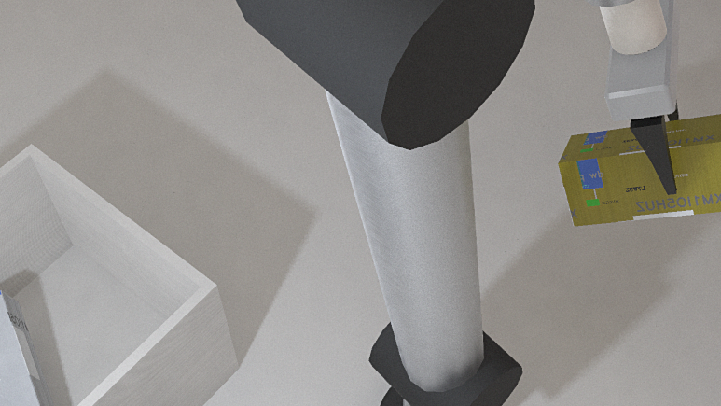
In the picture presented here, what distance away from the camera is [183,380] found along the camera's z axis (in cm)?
90.5

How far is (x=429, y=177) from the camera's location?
485mm

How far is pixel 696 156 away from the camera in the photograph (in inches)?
34.27

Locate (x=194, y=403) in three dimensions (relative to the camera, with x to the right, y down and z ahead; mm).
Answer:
(-165, 199, 953)

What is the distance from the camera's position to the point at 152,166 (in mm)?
1150

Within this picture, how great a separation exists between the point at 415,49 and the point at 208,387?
66.6 centimetres

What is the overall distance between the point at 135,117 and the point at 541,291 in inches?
21.28

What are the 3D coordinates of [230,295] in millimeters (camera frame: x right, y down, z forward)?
(-142, 101, 1046)

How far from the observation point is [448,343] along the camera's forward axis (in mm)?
686

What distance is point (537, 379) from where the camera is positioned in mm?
985

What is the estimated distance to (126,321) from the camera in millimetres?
1026

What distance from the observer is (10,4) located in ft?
4.33

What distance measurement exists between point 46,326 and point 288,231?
0.927ft

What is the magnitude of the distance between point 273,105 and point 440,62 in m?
0.83

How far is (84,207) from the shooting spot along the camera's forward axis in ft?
3.09

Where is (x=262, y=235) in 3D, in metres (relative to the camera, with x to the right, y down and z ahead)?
(-0.111, 0.037, 1.091)

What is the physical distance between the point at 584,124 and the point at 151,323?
56.7 cm
